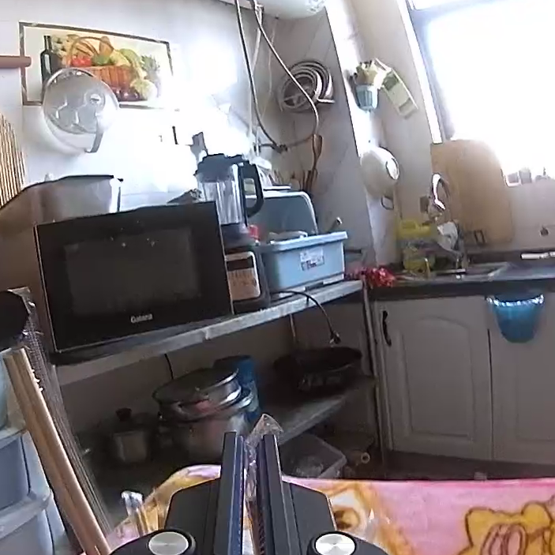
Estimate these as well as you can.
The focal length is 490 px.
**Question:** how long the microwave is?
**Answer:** 16.0 inches.

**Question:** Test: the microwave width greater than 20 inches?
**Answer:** No.

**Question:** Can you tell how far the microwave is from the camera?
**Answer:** 37.8 inches.

